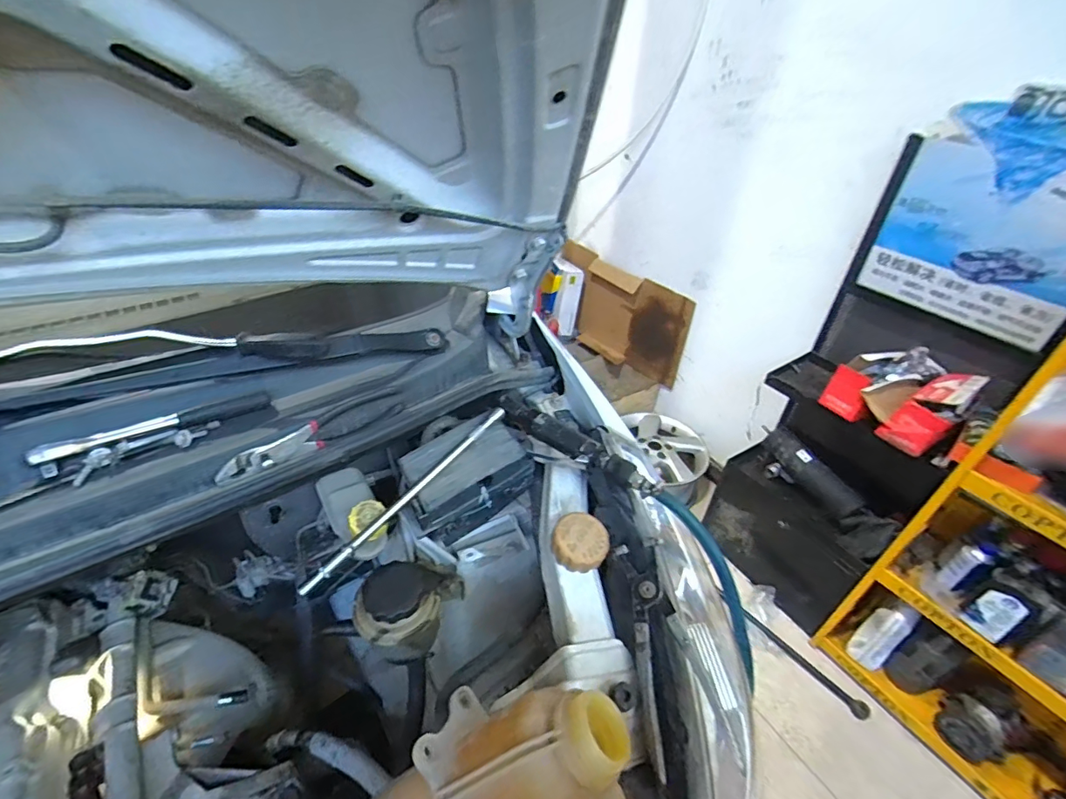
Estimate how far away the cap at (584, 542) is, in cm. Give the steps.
Edges: (580, 512), (580, 573)
Physical span ~ 6.8 cm
Span in the image = 573 - 512 = 61 px
Focal length ~ 490 px
Distance = focal length * physical span / span in the image = 490 * 6.8 / 61 = 54.6 cm
